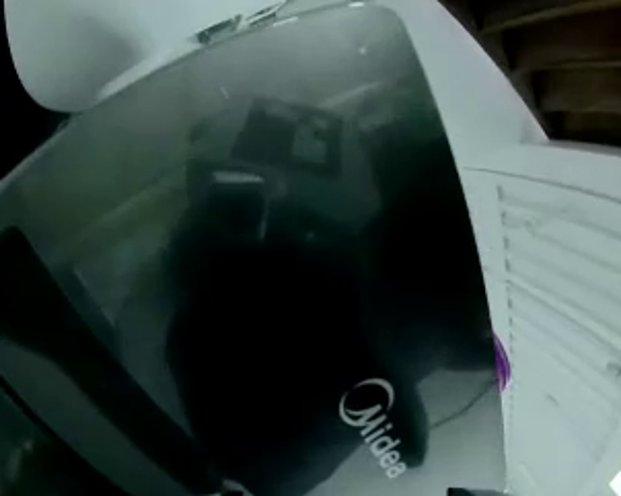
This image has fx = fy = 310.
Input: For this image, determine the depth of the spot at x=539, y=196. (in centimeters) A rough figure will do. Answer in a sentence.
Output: The range from the camera to the spot at x=539, y=196 is 205 centimeters.
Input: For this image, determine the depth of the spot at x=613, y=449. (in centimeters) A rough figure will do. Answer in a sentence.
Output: The range from the camera to the spot at x=613, y=449 is 147 centimeters.
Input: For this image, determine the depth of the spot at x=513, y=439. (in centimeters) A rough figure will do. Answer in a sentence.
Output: The range from the camera to the spot at x=513, y=439 is 365 centimeters.
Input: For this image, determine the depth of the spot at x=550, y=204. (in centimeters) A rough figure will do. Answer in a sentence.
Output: The range from the camera to the spot at x=550, y=204 is 197 centimeters.
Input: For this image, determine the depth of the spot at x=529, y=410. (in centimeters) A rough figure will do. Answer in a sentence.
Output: The range from the camera to the spot at x=529, y=410 is 300 centimeters.
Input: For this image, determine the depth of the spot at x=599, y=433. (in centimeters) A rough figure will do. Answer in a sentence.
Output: The range from the camera to the spot at x=599, y=433 is 180 centimeters.
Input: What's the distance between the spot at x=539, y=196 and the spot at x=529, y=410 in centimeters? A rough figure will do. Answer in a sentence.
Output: In the real scene, the spot at x=539, y=196 and the spot at x=529, y=410 are separated by 285 centimeters, point to point.
